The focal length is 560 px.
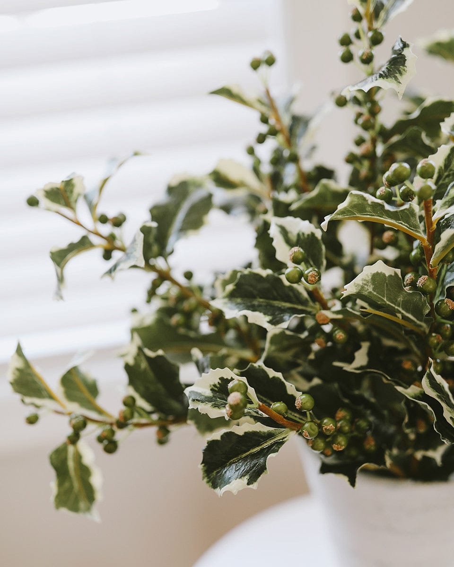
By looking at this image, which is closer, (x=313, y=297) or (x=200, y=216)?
(x=313, y=297)

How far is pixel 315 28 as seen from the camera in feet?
2.51

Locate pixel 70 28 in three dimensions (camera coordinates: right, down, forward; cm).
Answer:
(-21, -35, 76)

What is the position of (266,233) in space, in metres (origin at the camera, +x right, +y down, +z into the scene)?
(0.03, -0.04, 0.44)

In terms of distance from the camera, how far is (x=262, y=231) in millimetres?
441

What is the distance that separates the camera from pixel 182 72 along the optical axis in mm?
804

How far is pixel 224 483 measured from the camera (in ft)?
1.06

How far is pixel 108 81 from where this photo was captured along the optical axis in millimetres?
792

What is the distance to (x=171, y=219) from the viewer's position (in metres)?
0.48

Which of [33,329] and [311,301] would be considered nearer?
[311,301]

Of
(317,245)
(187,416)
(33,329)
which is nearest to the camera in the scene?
(317,245)

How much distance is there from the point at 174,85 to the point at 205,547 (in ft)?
2.36

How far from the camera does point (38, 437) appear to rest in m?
0.85

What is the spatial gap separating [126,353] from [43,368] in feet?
1.45

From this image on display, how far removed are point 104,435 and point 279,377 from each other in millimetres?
152

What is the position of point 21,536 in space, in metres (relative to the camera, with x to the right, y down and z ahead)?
(-0.32, 0.39, 0.86)

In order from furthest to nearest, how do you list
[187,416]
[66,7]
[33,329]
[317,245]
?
[33,329] > [66,7] > [187,416] > [317,245]

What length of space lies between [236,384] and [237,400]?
0.01 metres

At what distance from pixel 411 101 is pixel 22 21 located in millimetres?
533

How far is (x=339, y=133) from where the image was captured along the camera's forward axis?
83 cm

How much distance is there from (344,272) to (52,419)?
555 mm

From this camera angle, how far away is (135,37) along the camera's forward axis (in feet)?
2.55
